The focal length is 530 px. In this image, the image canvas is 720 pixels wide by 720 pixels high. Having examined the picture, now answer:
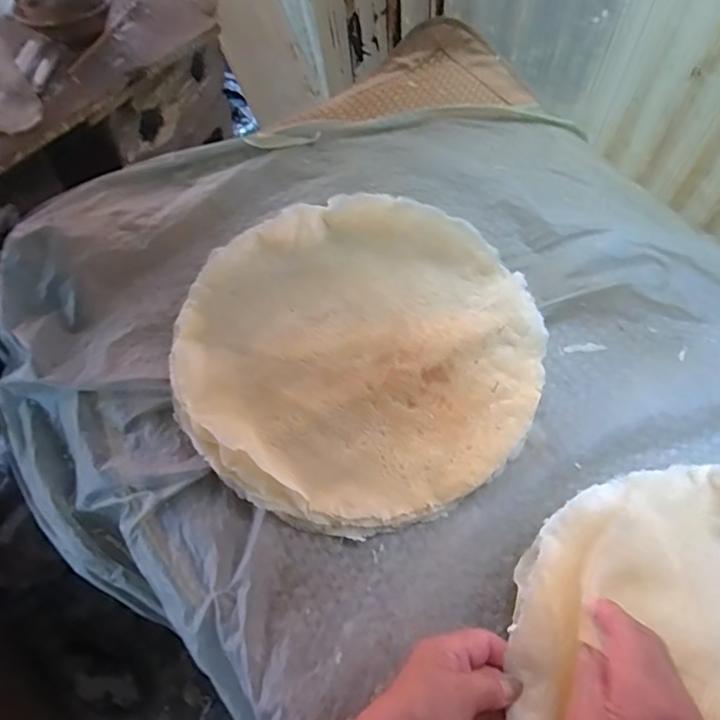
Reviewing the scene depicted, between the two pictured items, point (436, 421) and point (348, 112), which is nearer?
point (436, 421)

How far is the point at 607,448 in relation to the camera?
47.6 cm

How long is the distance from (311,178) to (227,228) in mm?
130

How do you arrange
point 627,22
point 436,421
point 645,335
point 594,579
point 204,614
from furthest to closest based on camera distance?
point 627,22 → point 645,335 → point 436,421 → point 204,614 → point 594,579

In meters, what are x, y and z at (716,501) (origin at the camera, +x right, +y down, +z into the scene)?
(0.278, 0.110, 0.416)

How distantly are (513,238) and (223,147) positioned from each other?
395mm

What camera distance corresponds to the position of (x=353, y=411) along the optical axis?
1.648 feet

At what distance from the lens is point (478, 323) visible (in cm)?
54.3

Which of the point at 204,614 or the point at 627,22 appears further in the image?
the point at 627,22

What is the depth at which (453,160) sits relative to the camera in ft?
2.240

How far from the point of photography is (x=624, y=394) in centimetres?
50.7

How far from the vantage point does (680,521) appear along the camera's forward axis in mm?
403

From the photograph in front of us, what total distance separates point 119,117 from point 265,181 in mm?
349

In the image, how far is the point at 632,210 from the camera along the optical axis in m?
0.639

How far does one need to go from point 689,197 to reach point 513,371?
0.578 metres

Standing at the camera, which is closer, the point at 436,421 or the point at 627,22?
the point at 436,421

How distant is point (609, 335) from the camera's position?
55.1 centimetres

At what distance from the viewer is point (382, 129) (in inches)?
28.51

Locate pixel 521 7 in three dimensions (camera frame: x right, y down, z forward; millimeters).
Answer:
(237, -517, 781)

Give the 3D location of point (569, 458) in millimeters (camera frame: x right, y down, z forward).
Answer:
(184, 87, 470)

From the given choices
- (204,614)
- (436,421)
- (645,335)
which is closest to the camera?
(204,614)

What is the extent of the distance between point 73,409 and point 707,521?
57.2 centimetres

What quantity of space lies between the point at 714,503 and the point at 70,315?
63.3 centimetres
